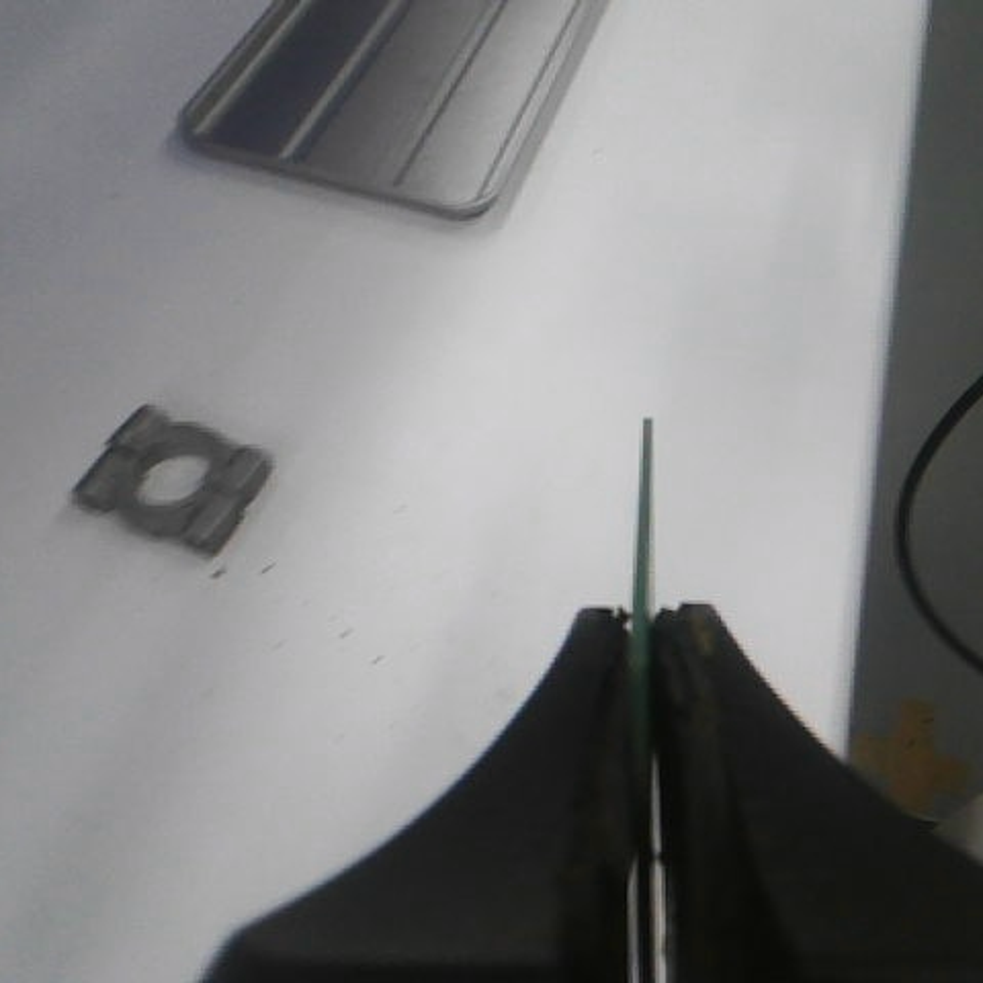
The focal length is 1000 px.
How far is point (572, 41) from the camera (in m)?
0.525
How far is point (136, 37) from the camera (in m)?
0.491
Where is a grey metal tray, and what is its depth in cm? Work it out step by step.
Position in the image: (400, 101)
Opposite edges: (187, 108), (547, 108)
Apparent size = 547 - 187 = 360 px
Physical size ≈ 16.3 cm
Depth = focal length * physical size / apparent size = 1000 * 16.3 / 360 = 45.3 cm
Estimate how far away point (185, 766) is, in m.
0.297
